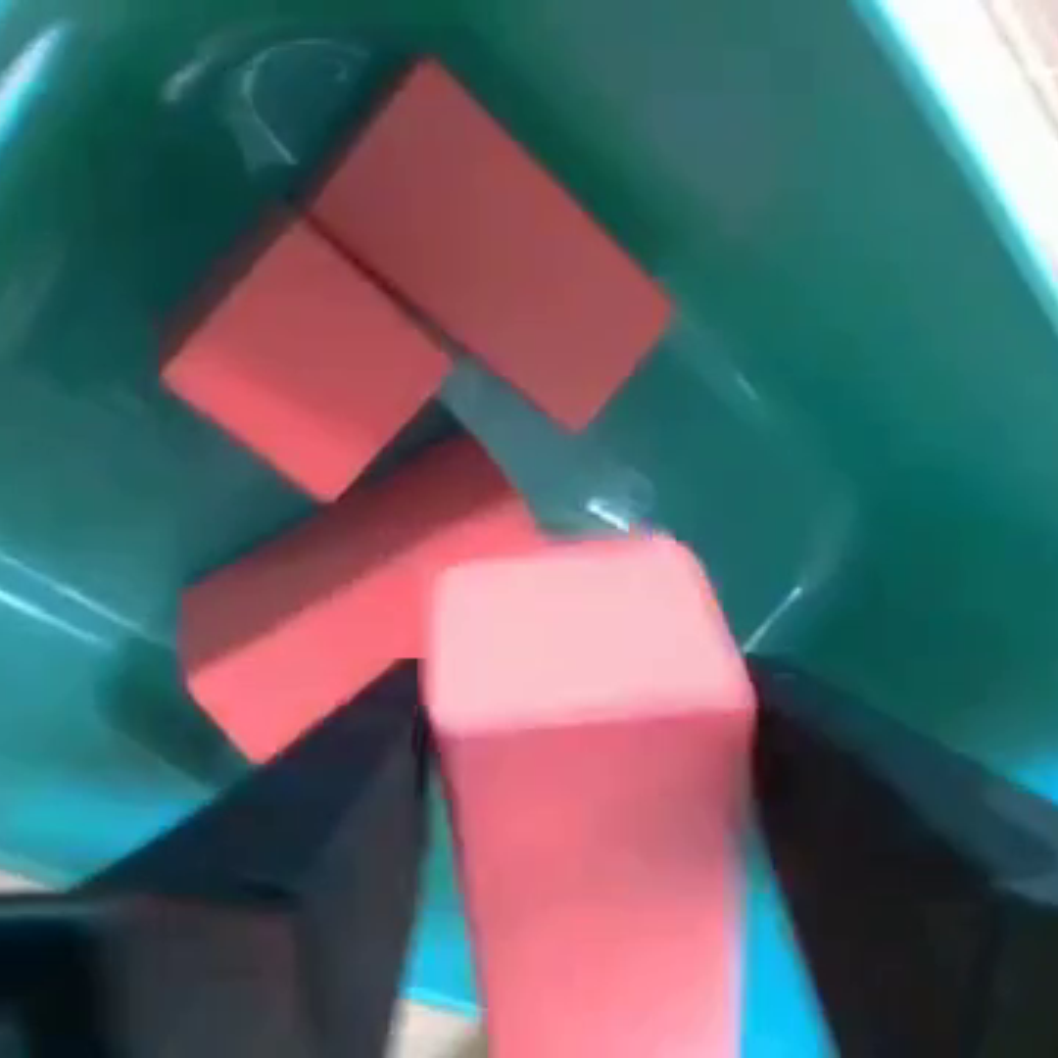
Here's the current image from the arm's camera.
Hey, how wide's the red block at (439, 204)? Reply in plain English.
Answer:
Looks like 27 millimeters.
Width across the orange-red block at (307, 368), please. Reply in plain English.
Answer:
I'd say 30 millimeters.
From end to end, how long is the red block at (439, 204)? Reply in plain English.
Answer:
It's 57 millimeters long.
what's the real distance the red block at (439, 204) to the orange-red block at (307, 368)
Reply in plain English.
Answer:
About 30 millimeters, straight-line.
